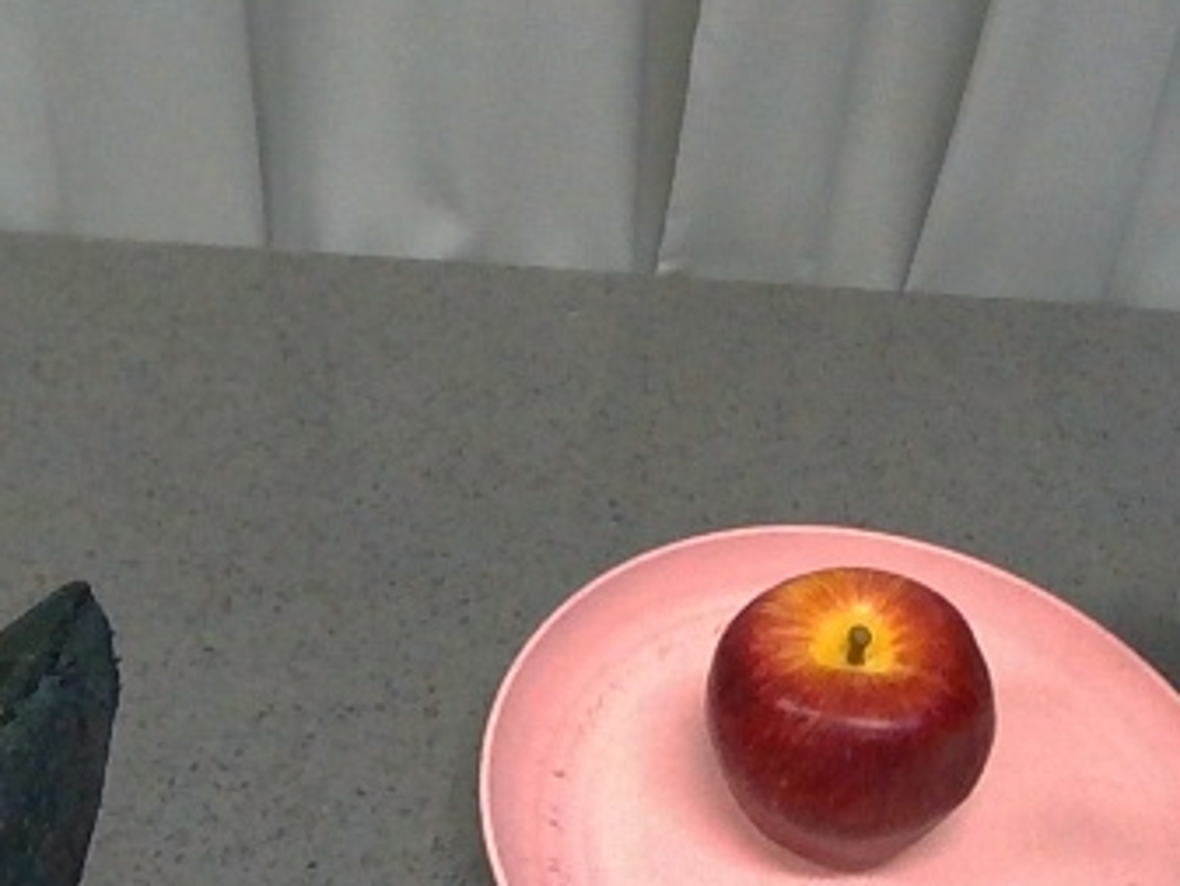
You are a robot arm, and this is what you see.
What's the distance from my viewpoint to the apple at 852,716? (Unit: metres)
0.370 metres
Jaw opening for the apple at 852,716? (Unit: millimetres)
78 millimetres
